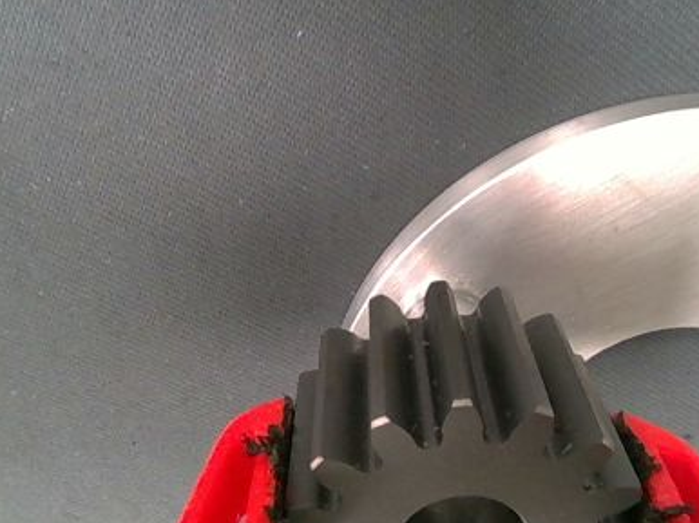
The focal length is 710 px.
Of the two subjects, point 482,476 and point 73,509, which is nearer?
point 482,476

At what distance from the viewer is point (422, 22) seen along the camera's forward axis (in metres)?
0.11

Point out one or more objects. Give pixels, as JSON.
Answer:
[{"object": "gear", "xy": [459, 494]}]

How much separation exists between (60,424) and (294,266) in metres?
0.06

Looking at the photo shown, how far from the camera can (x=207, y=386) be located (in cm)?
14.5

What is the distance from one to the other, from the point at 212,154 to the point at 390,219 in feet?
0.11

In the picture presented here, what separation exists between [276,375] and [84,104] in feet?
0.21

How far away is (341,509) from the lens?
0.08 metres

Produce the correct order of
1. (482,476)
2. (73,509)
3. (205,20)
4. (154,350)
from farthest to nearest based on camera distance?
1. (73,509)
2. (154,350)
3. (205,20)
4. (482,476)

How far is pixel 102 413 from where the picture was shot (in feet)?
0.48

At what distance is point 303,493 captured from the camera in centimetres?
8.0

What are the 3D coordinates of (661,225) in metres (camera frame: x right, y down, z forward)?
(0.057, -0.007, 0.125)

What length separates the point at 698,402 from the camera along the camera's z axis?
0.498ft

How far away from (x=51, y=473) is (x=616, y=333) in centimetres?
12.3

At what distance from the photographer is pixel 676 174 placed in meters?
0.12

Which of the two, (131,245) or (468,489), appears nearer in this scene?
(468,489)

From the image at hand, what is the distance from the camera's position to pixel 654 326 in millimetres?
137

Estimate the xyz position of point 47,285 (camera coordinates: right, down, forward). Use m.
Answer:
(-0.056, 0.004, 0.132)
